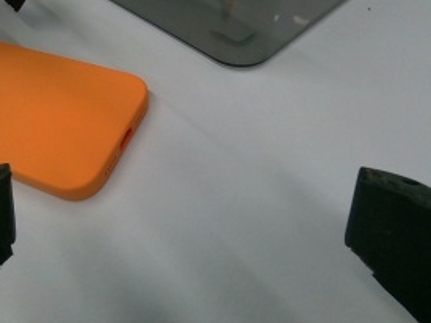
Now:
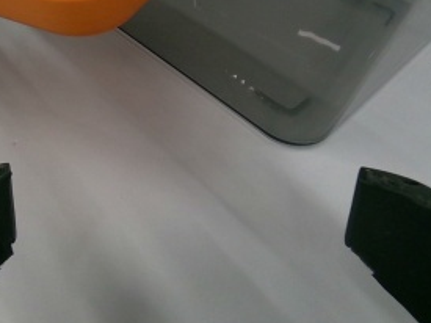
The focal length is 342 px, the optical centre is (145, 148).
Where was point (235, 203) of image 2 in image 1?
[185, 111]
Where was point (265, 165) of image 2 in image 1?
[213, 84]
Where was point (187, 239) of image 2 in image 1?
[143, 138]
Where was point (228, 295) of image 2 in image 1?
[174, 175]
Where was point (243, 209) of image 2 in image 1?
[191, 115]
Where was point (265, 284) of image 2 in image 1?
[206, 166]
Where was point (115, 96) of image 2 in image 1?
[88, 41]
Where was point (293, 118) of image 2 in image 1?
[239, 48]
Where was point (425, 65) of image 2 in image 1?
[360, 3]
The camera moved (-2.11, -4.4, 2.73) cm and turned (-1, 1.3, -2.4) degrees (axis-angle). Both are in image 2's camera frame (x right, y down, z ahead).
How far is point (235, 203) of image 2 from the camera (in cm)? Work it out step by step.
In image 1: (185, 111)
Lens distortion: small
With the camera's turn undone = (185, 111) rotated by (1, -1.3, 2.4) degrees = (179, 107)
Parallax in y = 107 - 203 = -96 px
Pixels from centre = 107 - 148 = -41 px
Depth = (focal length × move down - pixels from centre × move ahead) / parallax = (342 × (-4.4) - (-41) × 2.73) / (-96) = (-1504.8 - (-111.93)) / (-96) = -1392.87 / (-96) = 14.5 cm
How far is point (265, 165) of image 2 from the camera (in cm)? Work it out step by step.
In image 1: (213, 84)
Lens distortion: small
With the camera's turn undone = (213, 84) rotated by (1, -1.3, 2.4) degrees = (208, 81)
Parallax in y = 81 - 165 = -84 px
Pixels from centre = 81 - 148 = -67 px
Depth = (focal length × move down - pixels from centre × move ahead) / parallax = (342 × (-4.4) - (-67) × 2.73) / (-84) = (-1504.8 - (-182.91)) / (-84) = -1321.89 / (-84) = 15.7 cm
